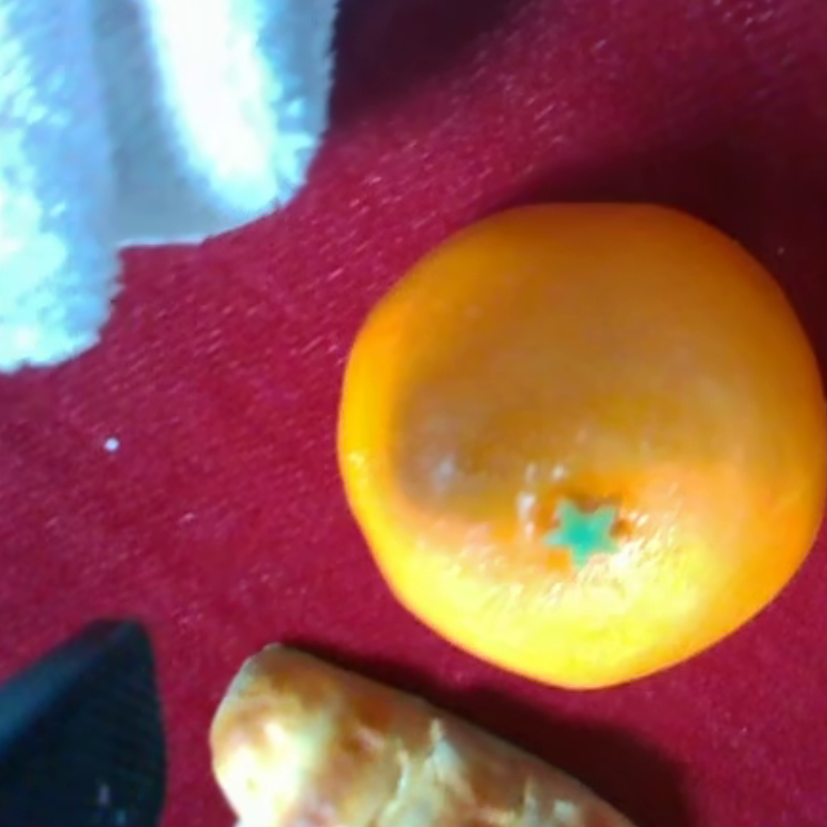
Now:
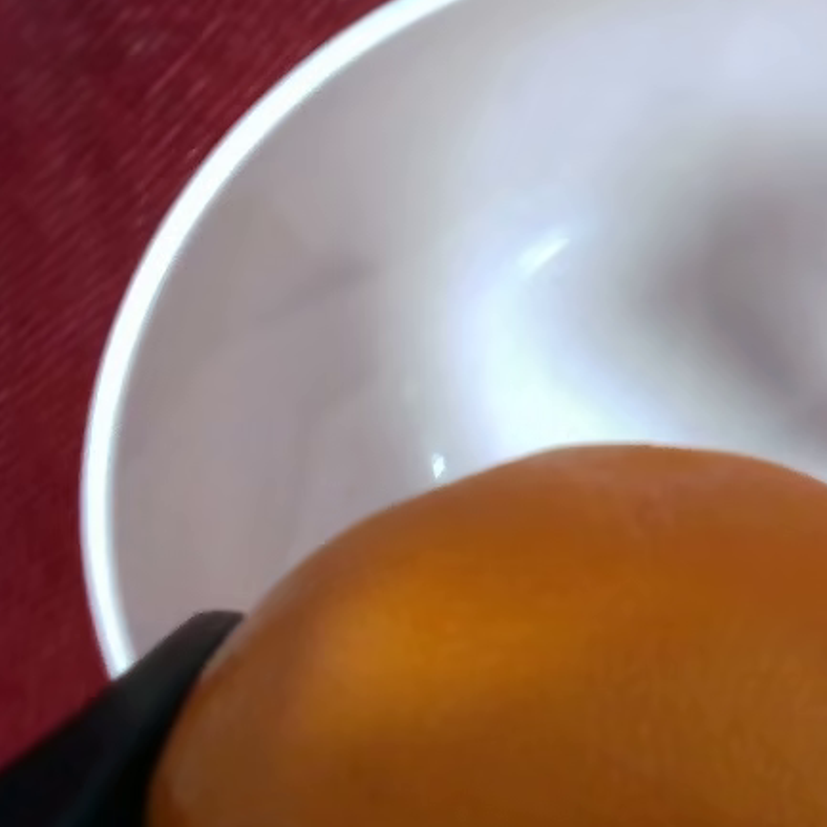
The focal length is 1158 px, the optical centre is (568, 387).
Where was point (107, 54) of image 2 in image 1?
out of view
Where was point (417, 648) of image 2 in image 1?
moved
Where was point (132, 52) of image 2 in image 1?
out of view
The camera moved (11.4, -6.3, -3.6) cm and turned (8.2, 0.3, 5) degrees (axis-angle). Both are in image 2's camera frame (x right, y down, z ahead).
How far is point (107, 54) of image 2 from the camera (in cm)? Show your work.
Same point in image 1: out of view, so can't triangulate
Estimated depth ≈ 19.7 cm
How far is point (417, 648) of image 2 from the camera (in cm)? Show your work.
Same point in image 1: it moved, so can't triangulate
Estimated depth ≈ 8.0 cm
